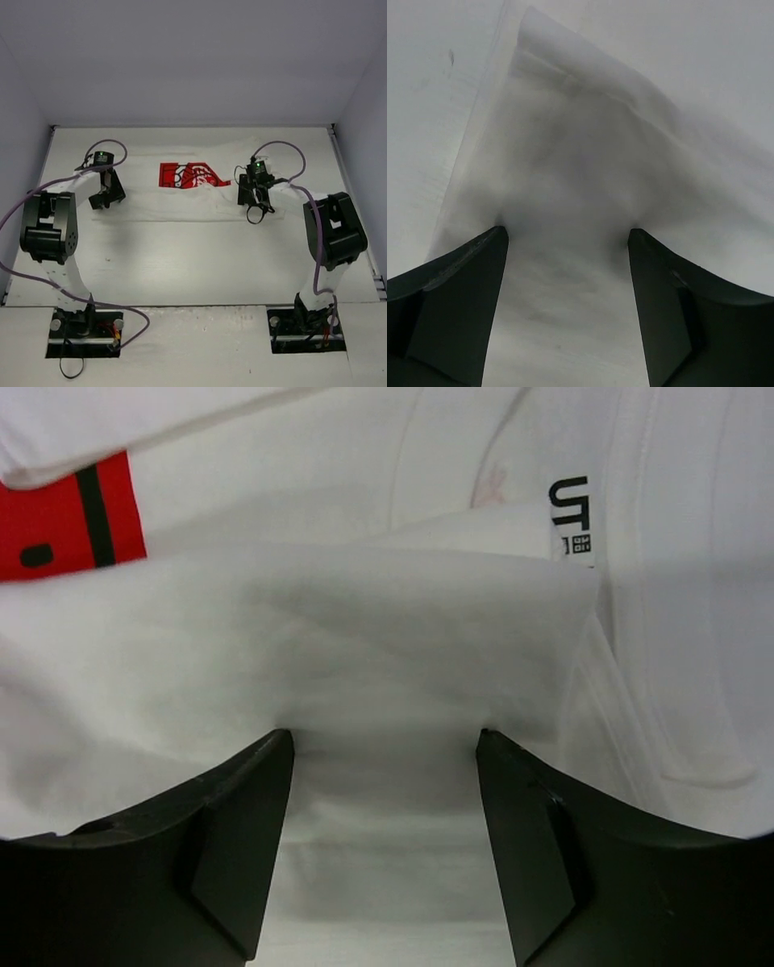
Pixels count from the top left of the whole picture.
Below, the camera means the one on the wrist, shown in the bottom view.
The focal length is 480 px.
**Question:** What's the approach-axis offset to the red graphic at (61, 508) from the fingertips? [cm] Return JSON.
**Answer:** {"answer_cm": 4.4}

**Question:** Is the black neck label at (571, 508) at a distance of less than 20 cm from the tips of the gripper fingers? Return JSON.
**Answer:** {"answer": true}

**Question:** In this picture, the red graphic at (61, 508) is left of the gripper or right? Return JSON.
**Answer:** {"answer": "left"}

